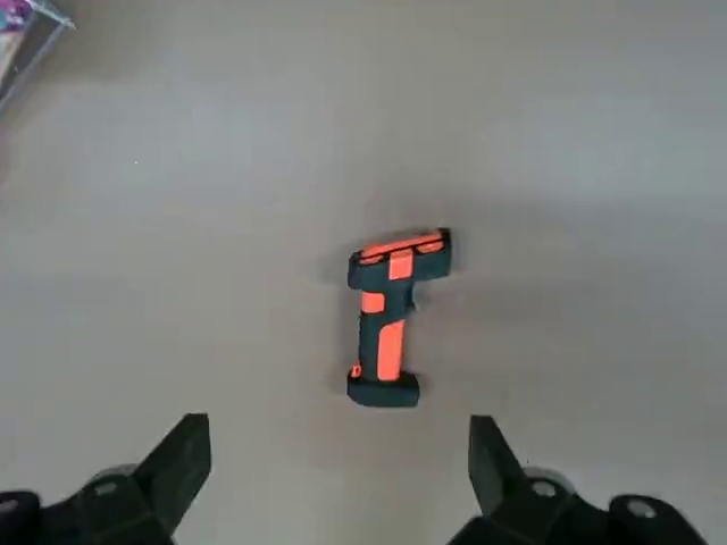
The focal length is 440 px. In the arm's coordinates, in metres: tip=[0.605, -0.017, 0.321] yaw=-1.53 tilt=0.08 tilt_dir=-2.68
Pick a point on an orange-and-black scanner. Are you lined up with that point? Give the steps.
Orange-and-black scanner: at (387, 269)
Where the gripper would land: (352, 274)
Error right in the picture ≈ 0.033 m
Error up in the picture ≈ 0.007 m
Picture right, in the arm's axes = (cos(yaw), sin(yaw)) = (cos(-1.53), sin(-1.53)) = (0.041, -0.999)
Picture up, in the arm's axes = (-sin(yaw), cos(yaw)) = (0.999, 0.041)
Move = error right × picture right + error up × picture up = 0.033 × (0.041, -0.999) + 0.007 × (0.999, 0.041) = (0.008, -0.033) m
Target = tip + move = (0.605, -0.017) + (0.008, -0.033) = (0.613, -0.050) m
Distance to move = √(0.008² + (-0.033)²) = 0.034 m
Lined up (within 0.02 m)? 0.034 ≥ 0.02, so no
